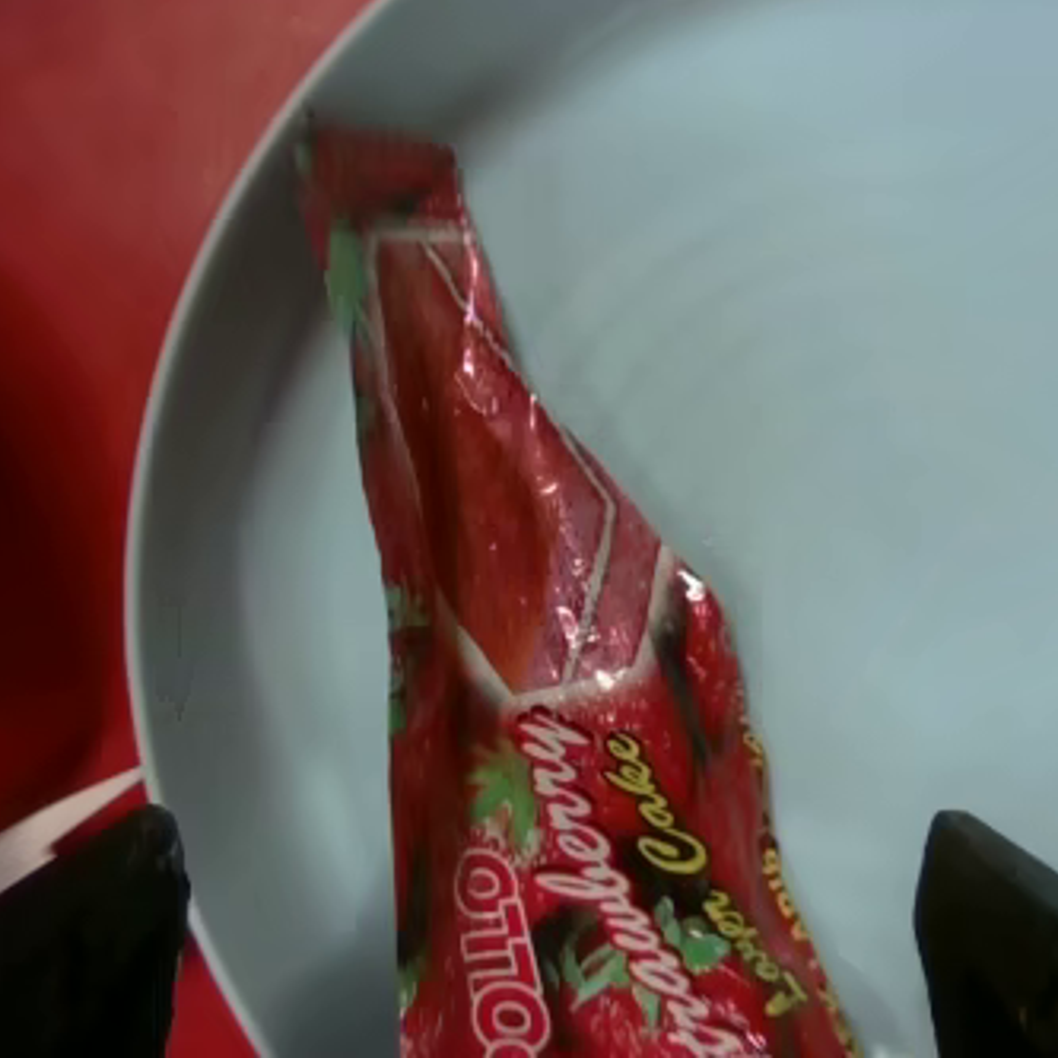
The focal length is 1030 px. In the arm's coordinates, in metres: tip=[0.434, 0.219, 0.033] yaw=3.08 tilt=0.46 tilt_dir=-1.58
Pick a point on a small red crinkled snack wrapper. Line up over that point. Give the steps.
Small red crinkled snack wrapper: at (598, 919)
Where the gripper would land: (554, 794)
Offset right in the image ≈ 0.005 m
Offset up in the image ≈ -0.014 m
Image right, in the arm's axes = (cos(yaw), sin(yaw)) = (cos(3.08), sin(3.08)) = (-0.998, 0.062)
Image up, in the arm's axes = (-sin(yaw), cos(yaw)) = (-0.062, -0.998)
Move = offset right × image right + offset up × image up = 0.005 × (-0.998, 0.062) + (-0.014) × (-0.062, -0.998) = (-0.004, 0.014) m
New position = tip + move = (0.434, 0.219) + (-0.004, 0.014) = (0.430, 0.233) m
Distance to move = √((-0.004)² + 0.014²) = 0.015 m
Lined up to begin with (within 0.02 m)? 0.015 < 0.02, so yes
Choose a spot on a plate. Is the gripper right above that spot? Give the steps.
Plate: at (1027, 230)
Where the gripper would land: (554, 794)
Offset right in the image ≈ 0.059 m
Offset up in the image ≈ 0.068 m
Image right, in the arm's axes = (cos(yaw), sin(yaw)) = (cos(3.08), sin(3.08)) = (-0.998, 0.062)
Image up, in the arm's axes = (-sin(yaw), cos(yaw)) = (-0.062, -0.998)
Move = offset right × image right + offset up × image up = 0.059 × (-0.998, 0.062) + 0.068 × (-0.062, -0.998) = (-0.063, -0.064) m
New position = tip + move = (0.434, 0.219) + (-0.063, -0.064) = (0.371, 0.155) m
Distance to move = √((-0.063)² + (-0.064)²) = 0.090 m
Lined up (within 0.02 m)? 0.090 ≥ 0.02, so no
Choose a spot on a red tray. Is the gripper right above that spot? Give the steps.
Red tray: at (33, 71)
Where the gripper would land: (554, 794)
Offset right in the image ≈ -0.073 m
Offset up in the image ≈ 0.093 m
Image right, in the arm's axes = (cos(yaw), sin(yaw)) = (cos(3.08), sin(3.08)) = (-0.998, 0.062)
Image up, in the arm's axes = (-sin(yaw), cos(yaw)) = (-0.062, -0.998)
Move = offset right × image right + offset up × image up = -0.073 × (-0.998, 0.062) + 0.093 × (-0.062, -0.998) = (0.067, -0.097) m
New position = tip + move = (0.434, 0.219) + (0.067, -0.097) = (0.501, 0.122) m
Distance to move = √(0.067² + (-0.097)²) = 0.118 m
Lined up (within 0.02 m)? 0.118 ≥ 0.02, so no
